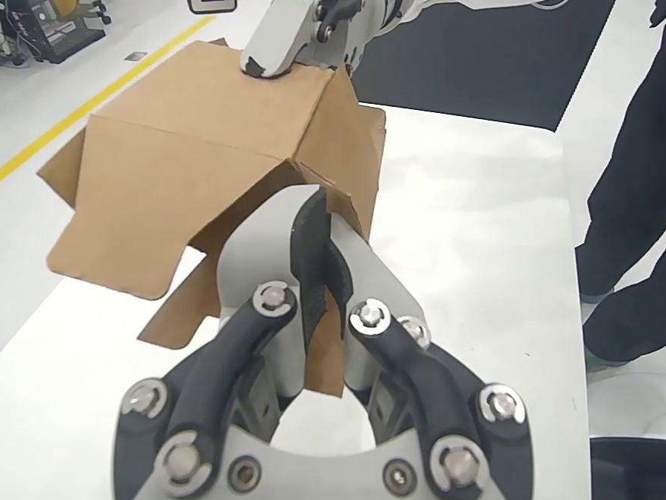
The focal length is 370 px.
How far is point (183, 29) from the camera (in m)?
2.63
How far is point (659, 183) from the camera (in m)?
0.67
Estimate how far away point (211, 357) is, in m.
0.08
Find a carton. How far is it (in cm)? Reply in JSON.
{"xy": [162, 172], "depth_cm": 12.7}
